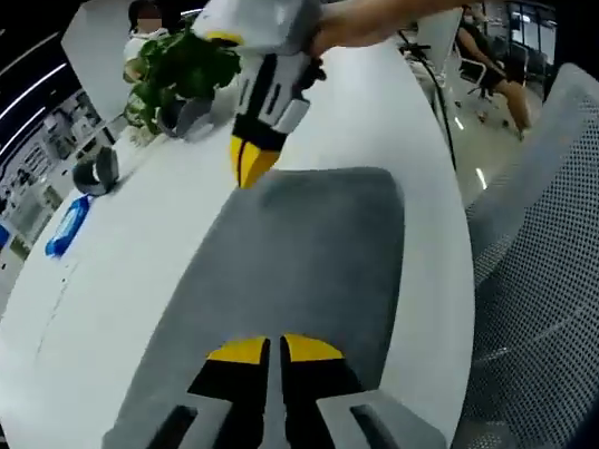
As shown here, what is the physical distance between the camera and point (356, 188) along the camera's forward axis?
0.23 metres

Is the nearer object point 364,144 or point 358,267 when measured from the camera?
point 358,267

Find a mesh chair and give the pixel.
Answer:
(559, 281)

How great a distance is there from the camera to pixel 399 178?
248mm

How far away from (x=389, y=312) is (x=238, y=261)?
142 mm

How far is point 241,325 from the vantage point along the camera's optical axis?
0.568 ft

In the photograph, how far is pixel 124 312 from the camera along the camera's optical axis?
0.672 feet

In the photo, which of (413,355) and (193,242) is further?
(193,242)

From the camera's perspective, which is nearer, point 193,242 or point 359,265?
point 359,265

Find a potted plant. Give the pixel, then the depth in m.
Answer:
(175, 69), 0.404 m

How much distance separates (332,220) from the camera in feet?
0.72

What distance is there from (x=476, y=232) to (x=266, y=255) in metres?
0.21

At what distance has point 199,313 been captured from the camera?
7.38 inches

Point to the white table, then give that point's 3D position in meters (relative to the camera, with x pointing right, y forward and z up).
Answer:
[158,270], at (-0.163, 0.236, -0.053)

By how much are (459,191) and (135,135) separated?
73.6cm

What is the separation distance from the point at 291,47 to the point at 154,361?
11.11 inches

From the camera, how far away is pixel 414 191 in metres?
0.23

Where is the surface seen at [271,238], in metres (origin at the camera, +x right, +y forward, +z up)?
(-0.027, 0.223, -0.014)

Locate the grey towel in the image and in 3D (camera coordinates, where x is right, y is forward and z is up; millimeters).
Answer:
[302,249], at (3, 208, -22)

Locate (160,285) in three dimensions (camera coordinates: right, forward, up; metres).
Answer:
(-0.152, 0.221, -0.067)

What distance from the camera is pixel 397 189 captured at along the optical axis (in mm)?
238
